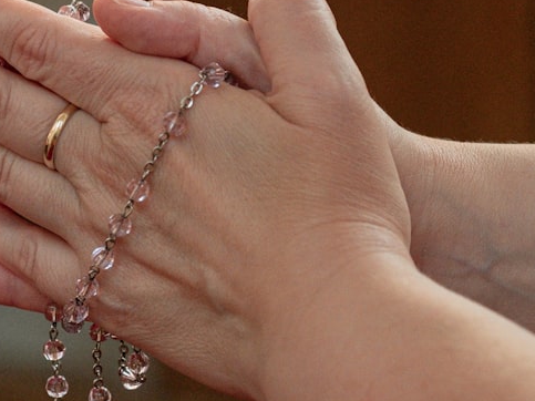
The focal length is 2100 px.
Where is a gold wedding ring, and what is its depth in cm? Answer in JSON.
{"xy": [55, 134], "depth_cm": 61.1}
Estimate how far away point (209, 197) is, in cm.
56.8
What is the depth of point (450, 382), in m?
0.492
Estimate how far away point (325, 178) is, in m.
0.547
